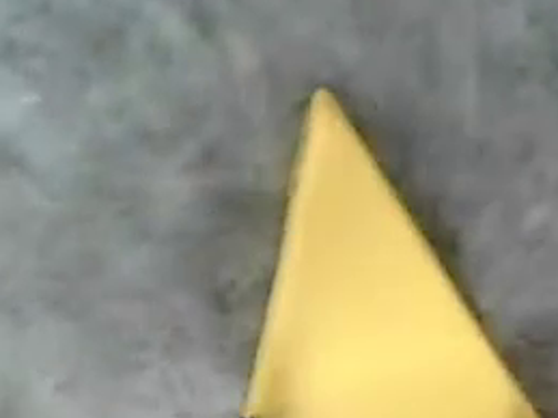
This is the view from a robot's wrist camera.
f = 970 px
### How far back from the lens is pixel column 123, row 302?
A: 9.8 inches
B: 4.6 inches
B

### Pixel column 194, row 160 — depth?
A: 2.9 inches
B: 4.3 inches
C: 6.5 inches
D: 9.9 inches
B

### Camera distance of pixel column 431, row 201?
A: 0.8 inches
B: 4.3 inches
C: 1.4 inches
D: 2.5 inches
B

